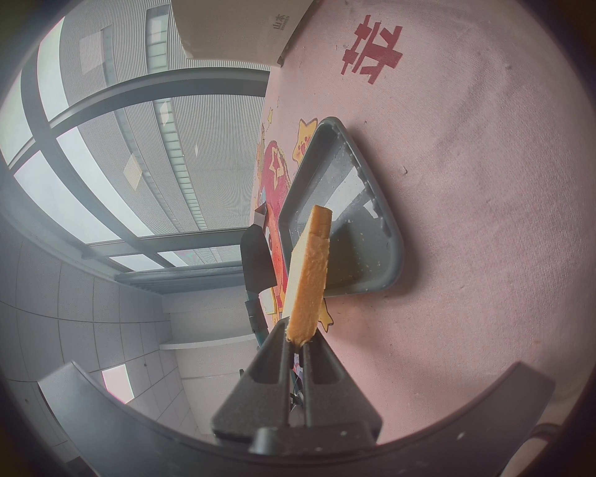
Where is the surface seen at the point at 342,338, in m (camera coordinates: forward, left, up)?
(0.117, -0.037, -0.083)

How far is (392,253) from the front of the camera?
0.06 meters

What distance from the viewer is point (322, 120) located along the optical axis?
0.09m

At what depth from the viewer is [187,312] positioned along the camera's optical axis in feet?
10.03

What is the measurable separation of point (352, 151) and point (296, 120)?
0.438 feet

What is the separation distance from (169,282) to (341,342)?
2920mm

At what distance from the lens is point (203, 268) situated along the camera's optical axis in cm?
206.1

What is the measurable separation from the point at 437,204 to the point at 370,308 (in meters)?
0.07

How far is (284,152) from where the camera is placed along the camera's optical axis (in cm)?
21.4

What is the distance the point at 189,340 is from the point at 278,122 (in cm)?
435.3

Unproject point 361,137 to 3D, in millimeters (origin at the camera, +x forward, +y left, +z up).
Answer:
(81, -37, 59)

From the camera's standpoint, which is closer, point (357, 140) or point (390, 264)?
point (390, 264)

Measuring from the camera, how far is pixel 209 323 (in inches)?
123.69

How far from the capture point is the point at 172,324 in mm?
2848

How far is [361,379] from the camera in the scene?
0.306ft

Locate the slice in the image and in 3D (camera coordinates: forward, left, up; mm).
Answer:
[309,281], at (73, -5, -20)

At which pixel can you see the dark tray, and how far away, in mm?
[367, 248], 84 mm

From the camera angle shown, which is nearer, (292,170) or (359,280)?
(359,280)

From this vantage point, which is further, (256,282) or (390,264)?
(256,282)
